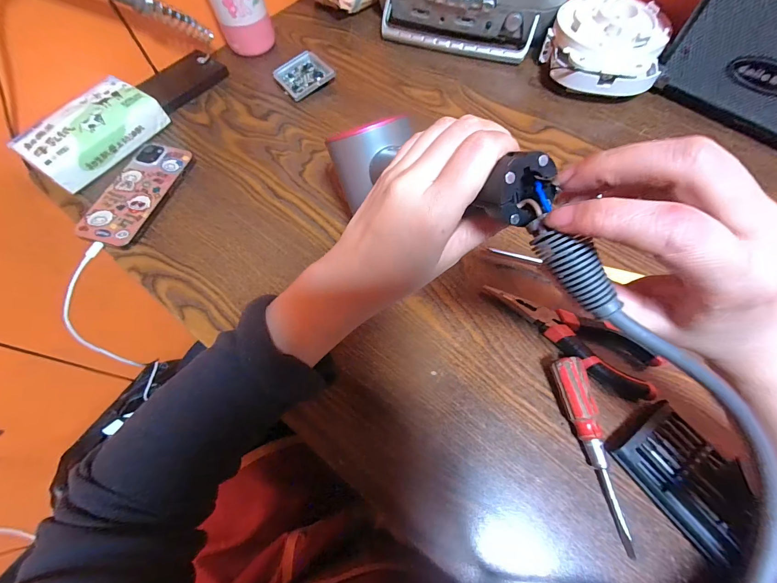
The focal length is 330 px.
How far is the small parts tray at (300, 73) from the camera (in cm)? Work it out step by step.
Opposite edges: (282, 89), (324, 61)
Real size across the view: about 7.2 cm
Apparent size = sqrt((324 - 282)^2 + (89 - 61)^2) = 50 px
Distance from the camera = focal length * real size / apparent size = 330 * 7.2 / 50 = 47.5 cm
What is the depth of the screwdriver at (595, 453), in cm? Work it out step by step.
Opposite edges: (585, 358), (628, 556)
Real size across the view: about 15.9 cm
Apparent size = sqrt((628 - 585)^2 + (556 - 358)^2) = 203 px
Distance from the camera = focal length * real size / apparent size = 330 * 15.9 / 203 = 25.8 cm
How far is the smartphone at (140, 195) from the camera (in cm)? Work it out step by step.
Opposite edges: (176, 147), (95, 242)
Real size across the view: about 14.5 cm
Apparent size = sqrt((176 - 95)^2 + (242 - 147)^2) = 125 px
Distance from the camera = focal length * real size / apparent size = 330 * 14.5 / 125 = 38.3 cm
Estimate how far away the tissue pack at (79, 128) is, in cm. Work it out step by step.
Opposite edges: (39, 170), (145, 92)
Real size across the view: about 16.1 cm
Apparent size = sqrt((145 - 39)^2 + (170 - 92)^2) = 132 px
Distance from the camera = focal length * real size / apparent size = 330 * 16.1 / 132 = 40.3 cm
